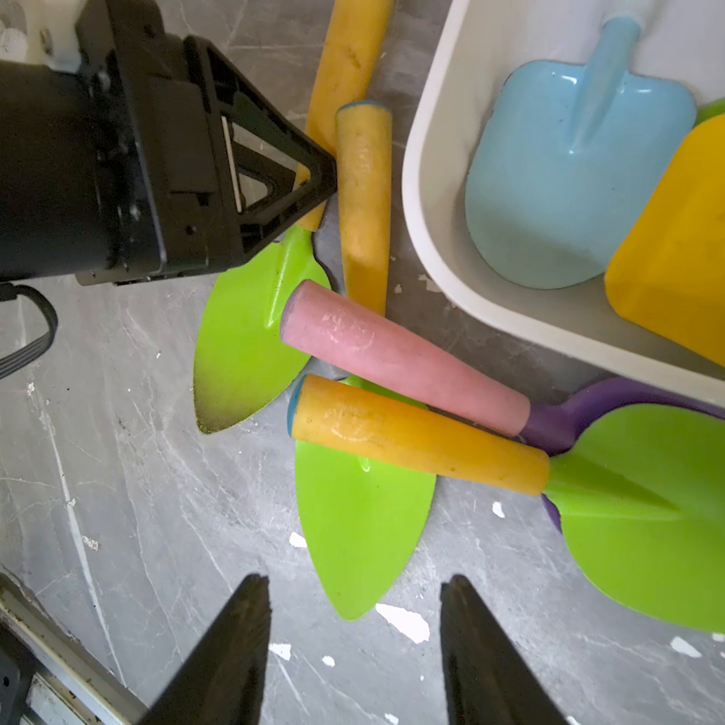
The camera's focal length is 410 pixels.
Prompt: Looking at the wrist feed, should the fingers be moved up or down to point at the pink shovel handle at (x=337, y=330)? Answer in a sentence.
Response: In the wrist camera frame, the gripper points at the pink shovel handle at (x=337, y=330) by going up.

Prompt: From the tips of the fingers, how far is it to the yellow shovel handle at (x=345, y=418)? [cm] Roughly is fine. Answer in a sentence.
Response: Measured at the fingertips, my distance to the yellow shovel handle at (x=345, y=418) is 7 cm.

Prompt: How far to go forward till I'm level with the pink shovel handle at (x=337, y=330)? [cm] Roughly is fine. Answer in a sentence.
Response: Counting only the direction the gripper points, the pink shovel handle at (x=337, y=330) is ahead of the jaw tips by 8 cm.

